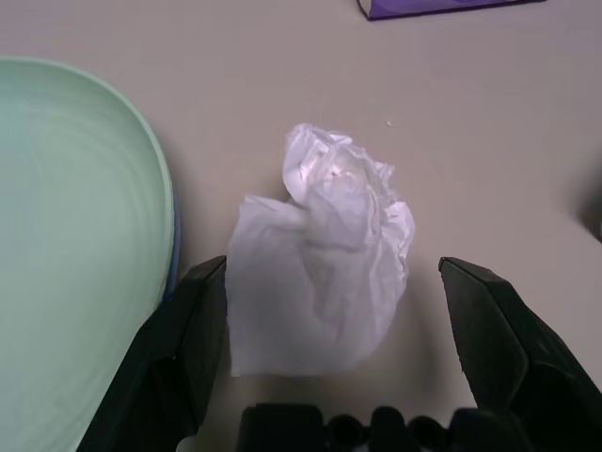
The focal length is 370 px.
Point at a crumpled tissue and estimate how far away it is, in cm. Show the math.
Position in the image: (324, 254)
Edges: (301, 375), (337, 133)
Span in pixels = sqrt((337 - 301)^2 + (375 - 133)^2) = 245 px
Actual span: about 7.6 cm
Depth = focal length * actual span / span in pixels = 370 * 7.6 / 245 = 11.5 cm
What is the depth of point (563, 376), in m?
0.068
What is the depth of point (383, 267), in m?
0.109
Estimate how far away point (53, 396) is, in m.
0.120
